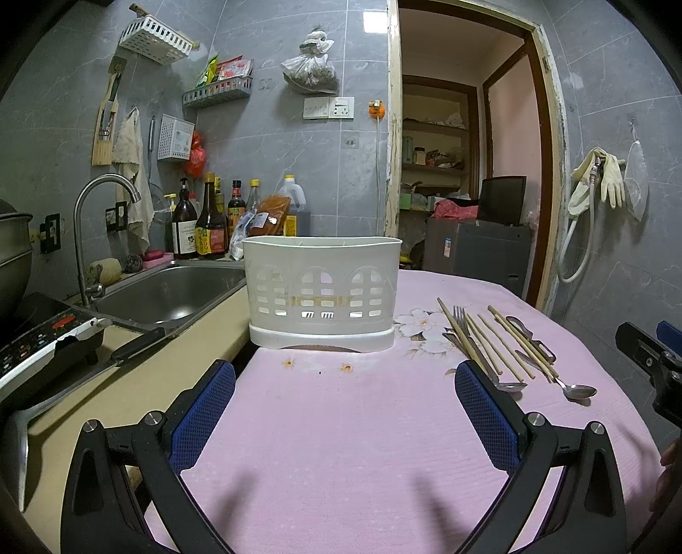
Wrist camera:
depth at the surface at (317, 327) (centimetres) = 29.5
the surface at (519, 291) camera range (centimetres) = 123.7
estimated depth of the white caddy at pixel (322, 290) (centimetres) = 28.1
the sink at pixel (171, 290) distance from lens (centimetres) = 64.1
farther one between the surface at (287, 445) and the surface at (324, 482) = surface at (287, 445)
the surface at (477, 183) distance from viewpoint (centimetres) = 178.7
estimated depth of the surface at (411, 376) (centimetres) = 25.5
